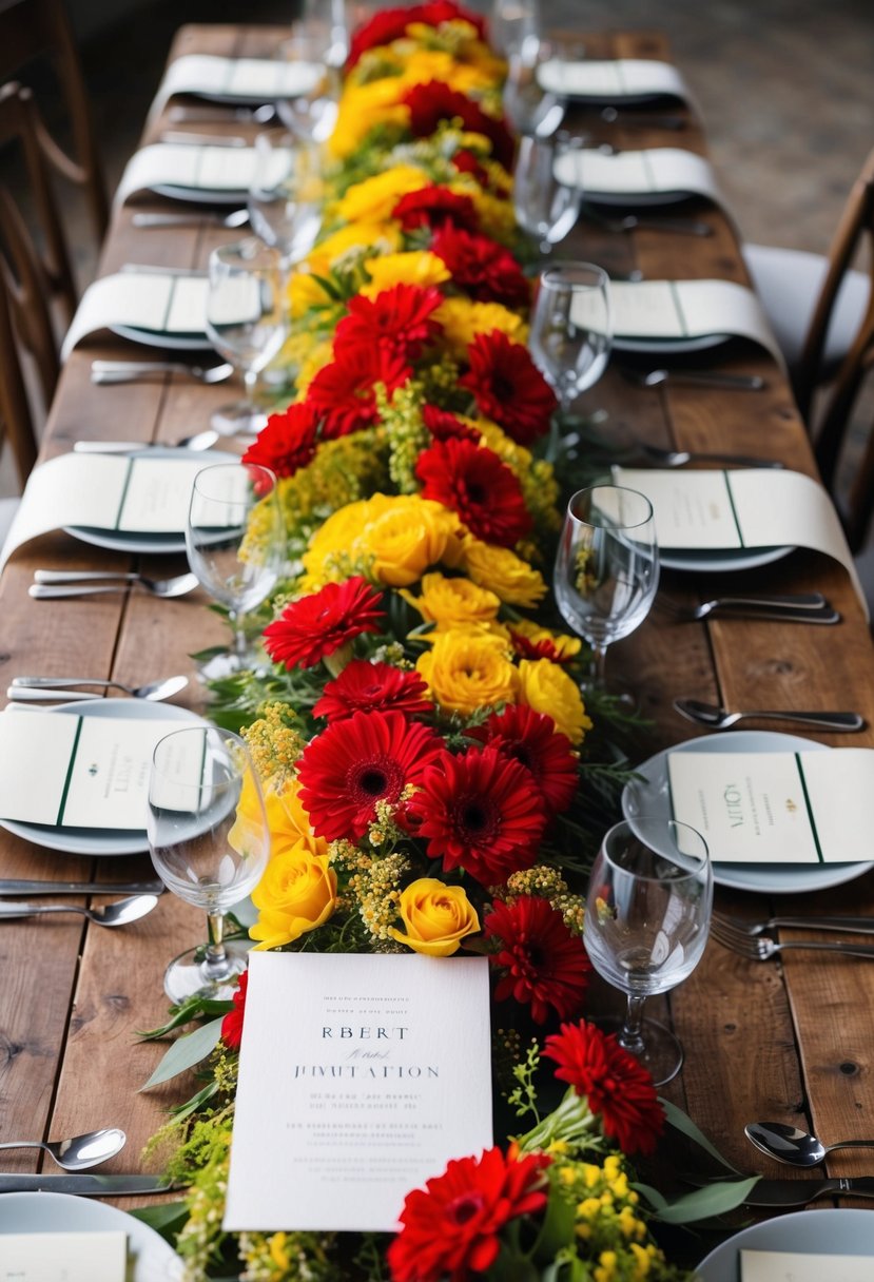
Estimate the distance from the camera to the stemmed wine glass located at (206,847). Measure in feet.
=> 4.3
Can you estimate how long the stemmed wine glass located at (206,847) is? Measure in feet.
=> 0.6
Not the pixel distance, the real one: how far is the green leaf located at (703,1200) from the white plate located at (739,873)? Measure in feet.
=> 1.1
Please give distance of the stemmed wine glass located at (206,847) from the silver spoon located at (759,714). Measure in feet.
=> 1.7
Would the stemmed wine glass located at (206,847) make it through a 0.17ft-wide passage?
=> No.
